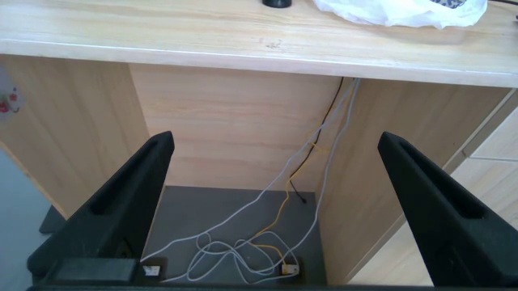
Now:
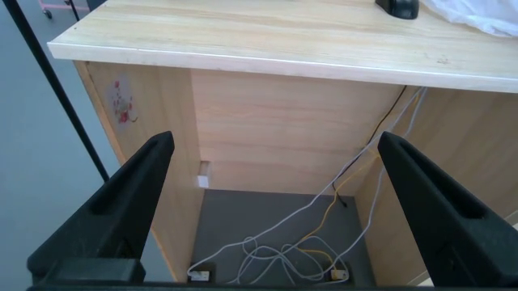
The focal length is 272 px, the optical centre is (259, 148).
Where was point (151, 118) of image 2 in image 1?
[55, 109]
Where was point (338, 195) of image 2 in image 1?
[296, 191]
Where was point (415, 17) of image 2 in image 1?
[287, 5]
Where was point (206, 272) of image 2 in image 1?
[157, 267]
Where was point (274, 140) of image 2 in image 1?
[223, 135]
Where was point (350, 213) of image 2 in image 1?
[307, 209]
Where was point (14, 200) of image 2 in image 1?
out of view
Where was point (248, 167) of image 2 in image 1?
[203, 163]
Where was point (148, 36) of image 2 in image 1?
out of view
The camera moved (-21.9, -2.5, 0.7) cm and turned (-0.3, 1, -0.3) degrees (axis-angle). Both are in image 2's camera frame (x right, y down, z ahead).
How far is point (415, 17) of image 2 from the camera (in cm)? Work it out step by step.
Same point in image 1: (287, 5)
Lens distortion: small
Without the rotation = (287, 5) rotated by (0.3, -1, 0.3) degrees = (283, 4)
Parallax in x = 283 - 415 = -132 px
Pixels from centre = 283 - 259 = 24 px
Depth = (focal length * move right - pixels from centre * move ahead) / parallax = (272 * (-21.9) - 24 * 0.7) / (-132) = (-5956.8 - 16.8) / (-132) = -5973.6 / (-132) = 45.3 cm
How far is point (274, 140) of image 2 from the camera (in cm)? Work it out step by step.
Same point in image 1: (223, 135)
Lens distortion: small
Without the rotation = (223, 135) rotated by (0.3, -1, 0.3) degrees = (218, 133)
Parallax in x = 218 - 274 = -56 px
Pixels from centre = 218 - 259 = -41 px
Depth = (focal length * move right - pixels from centre * move ahead) / parallax = (272 * (-21.9) - (-41) * 0.7) / (-56) = (-5956.8 - (-28.7)) / (-56) = -5928.1 / (-56) = 105.9 cm
